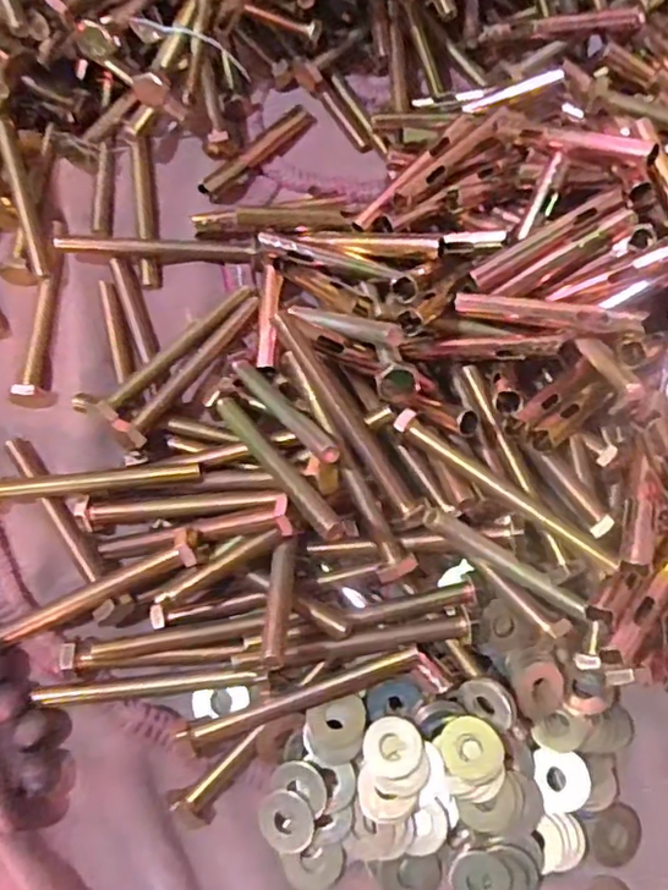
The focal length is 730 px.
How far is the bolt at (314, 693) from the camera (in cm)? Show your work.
Edges: (182, 743), (422, 657)
Actual size ≈ 10.7 cm
Size in pixels = √((422 - 182)² + (743 - 657)²) = 255 px
Depth = focal length · actual size / size in pixels = 730 · 10.7 / 255 = 30.6 cm
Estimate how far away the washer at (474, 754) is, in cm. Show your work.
Edges: (434, 744), (504, 744)
Actual size ≈ 2.9 cm
Size in pixels = 504 - 434 = 70 px
Depth = focal length · actual size / size in pixels = 730 · 2.9 / 70 = 30.2 cm
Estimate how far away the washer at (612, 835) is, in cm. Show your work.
Edges: (617, 802), (617, 868)
Actual size ≈ 2.8 cm
Size in pixels = 868 - 802 = 66 px
Depth = focal length · actual size / size in pixels = 730 · 2.8 / 66 = 31.0 cm
